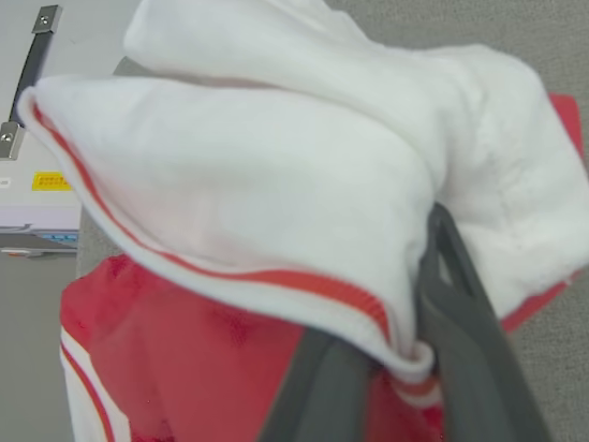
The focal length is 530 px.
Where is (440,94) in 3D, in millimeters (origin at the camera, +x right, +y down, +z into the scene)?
(26, -22, 89)

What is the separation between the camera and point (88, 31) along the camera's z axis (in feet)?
2.148

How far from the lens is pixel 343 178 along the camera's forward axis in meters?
0.086

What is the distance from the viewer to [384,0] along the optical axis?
294 millimetres

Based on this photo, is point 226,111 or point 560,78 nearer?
point 226,111

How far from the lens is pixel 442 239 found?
8.6 cm

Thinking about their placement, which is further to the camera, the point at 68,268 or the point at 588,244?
the point at 68,268

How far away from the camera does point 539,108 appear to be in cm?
9.1

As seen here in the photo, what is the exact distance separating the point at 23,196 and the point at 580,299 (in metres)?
0.570

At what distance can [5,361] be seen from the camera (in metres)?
0.770

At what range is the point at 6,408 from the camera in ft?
2.461

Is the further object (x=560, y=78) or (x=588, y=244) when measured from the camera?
(x=560, y=78)

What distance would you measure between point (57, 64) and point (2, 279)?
1.094 ft

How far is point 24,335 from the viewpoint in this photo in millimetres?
770

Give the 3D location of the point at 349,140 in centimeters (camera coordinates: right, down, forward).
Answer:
(0.9, -1.4, 8.7)

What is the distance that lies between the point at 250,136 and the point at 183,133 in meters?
0.012
